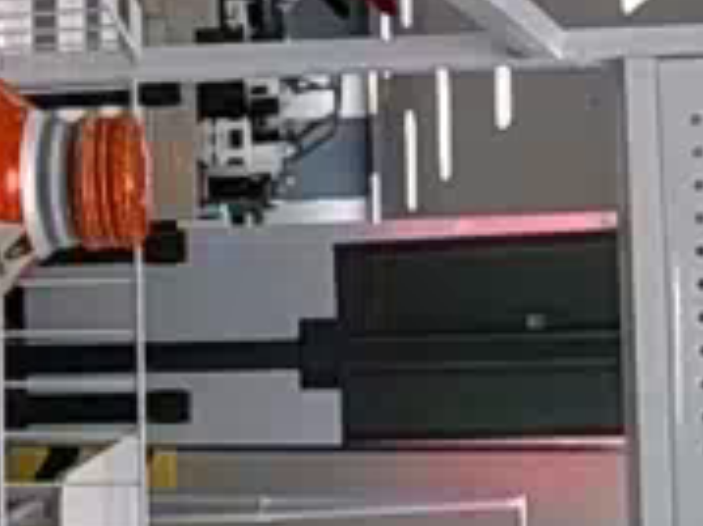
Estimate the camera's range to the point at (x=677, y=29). Close to 46.0 centimeters.
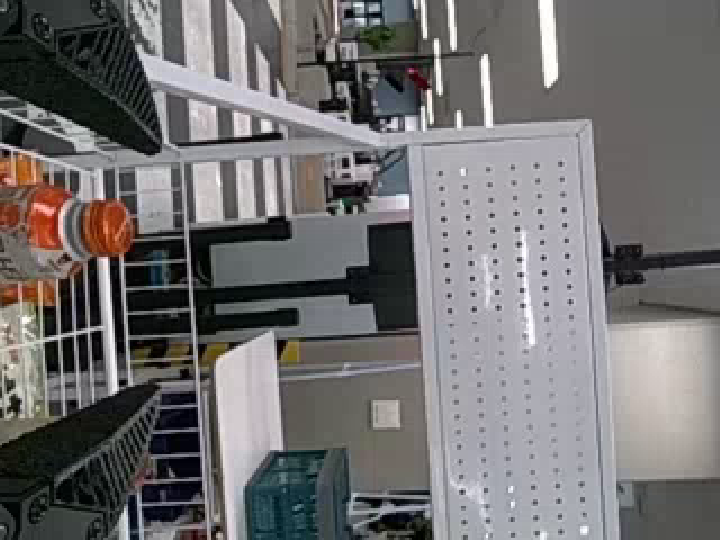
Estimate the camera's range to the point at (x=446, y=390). Close to 51.2 centimeters.
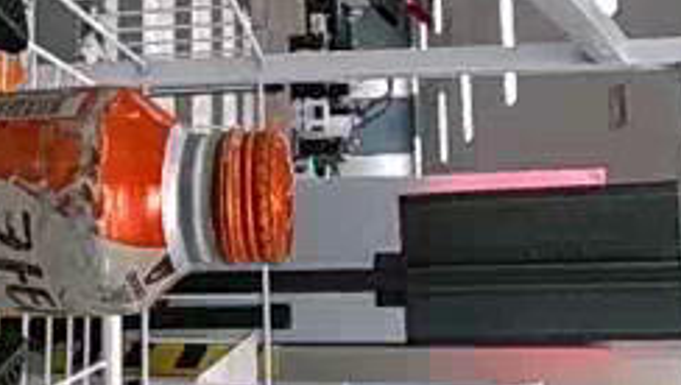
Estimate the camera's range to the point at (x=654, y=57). Close to 36.8 centimeters.
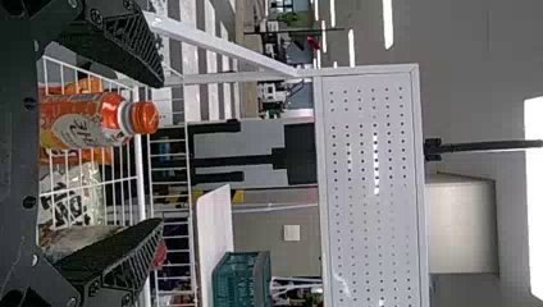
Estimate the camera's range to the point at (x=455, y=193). Close to 204.5 centimeters.
